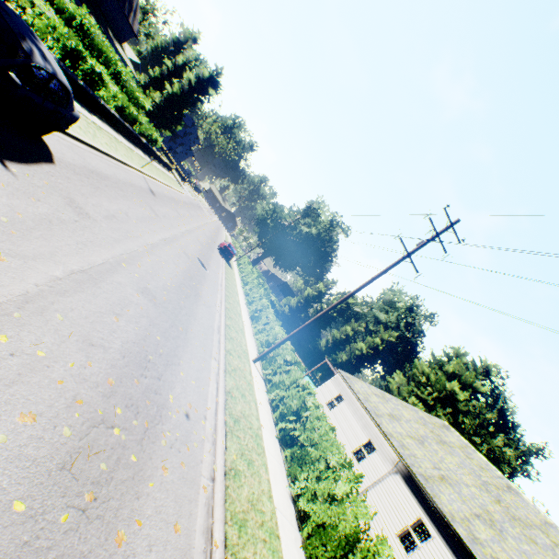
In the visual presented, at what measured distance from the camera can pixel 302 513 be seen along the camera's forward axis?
8.18 meters

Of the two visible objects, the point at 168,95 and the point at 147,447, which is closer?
the point at 147,447

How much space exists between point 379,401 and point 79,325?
22.2 metres

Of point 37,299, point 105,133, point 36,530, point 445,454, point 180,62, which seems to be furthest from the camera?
point 180,62

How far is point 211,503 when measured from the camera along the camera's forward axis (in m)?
4.95

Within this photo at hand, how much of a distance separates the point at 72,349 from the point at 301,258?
65.2 metres

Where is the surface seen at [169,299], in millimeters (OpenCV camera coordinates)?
(-3376, 607, 9047)

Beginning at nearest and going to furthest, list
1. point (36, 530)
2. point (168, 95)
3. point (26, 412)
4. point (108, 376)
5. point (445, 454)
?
point (36, 530), point (26, 412), point (108, 376), point (445, 454), point (168, 95)

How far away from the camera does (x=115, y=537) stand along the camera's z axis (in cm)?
313

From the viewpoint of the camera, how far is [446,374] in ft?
160

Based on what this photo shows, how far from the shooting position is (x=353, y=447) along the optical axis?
19.0 meters

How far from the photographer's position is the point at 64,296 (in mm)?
4718

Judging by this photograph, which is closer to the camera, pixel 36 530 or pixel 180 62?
pixel 36 530

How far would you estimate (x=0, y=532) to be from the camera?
7.65 feet

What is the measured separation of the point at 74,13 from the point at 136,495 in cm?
2915

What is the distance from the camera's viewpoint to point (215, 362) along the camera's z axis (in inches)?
369

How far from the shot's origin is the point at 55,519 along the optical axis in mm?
2733

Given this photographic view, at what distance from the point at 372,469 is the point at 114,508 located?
696 inches

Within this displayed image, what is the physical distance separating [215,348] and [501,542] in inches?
589

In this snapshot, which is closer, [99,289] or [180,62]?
[99,289]

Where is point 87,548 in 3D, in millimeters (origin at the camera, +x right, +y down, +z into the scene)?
(-1824, 2558, 2831)

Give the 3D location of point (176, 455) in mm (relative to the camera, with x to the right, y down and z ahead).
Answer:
(-1683, 2889, 4865)

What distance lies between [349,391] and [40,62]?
24066 millimetres
